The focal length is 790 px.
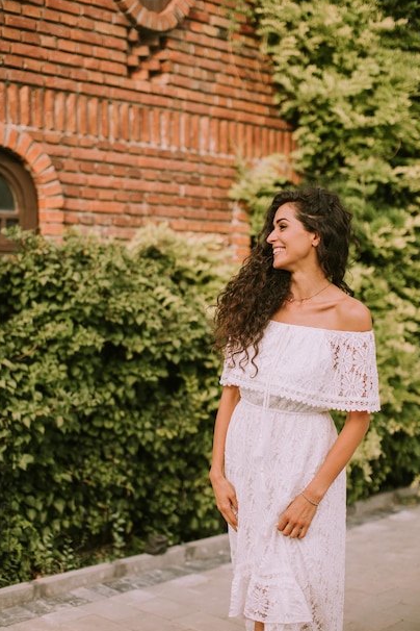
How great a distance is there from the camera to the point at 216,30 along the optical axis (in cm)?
635

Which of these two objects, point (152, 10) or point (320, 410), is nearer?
point (320, 410)

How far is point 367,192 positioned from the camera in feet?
21.4

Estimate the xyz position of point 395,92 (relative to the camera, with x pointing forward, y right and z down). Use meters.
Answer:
(6.49, 1.53, -1.83)

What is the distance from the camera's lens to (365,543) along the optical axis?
5655 mm

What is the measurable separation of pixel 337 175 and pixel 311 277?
4137 millimetres

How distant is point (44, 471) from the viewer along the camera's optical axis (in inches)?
182

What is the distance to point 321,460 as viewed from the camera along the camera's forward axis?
2857 mm

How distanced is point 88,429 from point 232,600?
2.09 metres

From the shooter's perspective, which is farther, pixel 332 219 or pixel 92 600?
pixel 92 600

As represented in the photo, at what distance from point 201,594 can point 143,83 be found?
357 centimetres

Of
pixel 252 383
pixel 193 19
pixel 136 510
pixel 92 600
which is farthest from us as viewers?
pixel 193 19

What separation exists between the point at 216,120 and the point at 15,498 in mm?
3409

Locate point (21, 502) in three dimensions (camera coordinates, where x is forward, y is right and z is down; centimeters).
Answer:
(456, -109, 107)

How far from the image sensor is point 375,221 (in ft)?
21.5

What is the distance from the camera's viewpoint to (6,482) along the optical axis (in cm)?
447

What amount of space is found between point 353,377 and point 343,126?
4209 millimetres

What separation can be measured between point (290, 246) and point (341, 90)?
3913 millimetres

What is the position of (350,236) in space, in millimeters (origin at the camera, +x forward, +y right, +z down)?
(3095, 552, -308)

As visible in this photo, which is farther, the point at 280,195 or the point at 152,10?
the point at 152,10

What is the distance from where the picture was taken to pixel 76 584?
4.56m

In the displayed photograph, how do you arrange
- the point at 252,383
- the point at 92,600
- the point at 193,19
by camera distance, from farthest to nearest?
the point at 193,19, the point at 92,600, the point at 252,383

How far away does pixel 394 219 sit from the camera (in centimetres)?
666
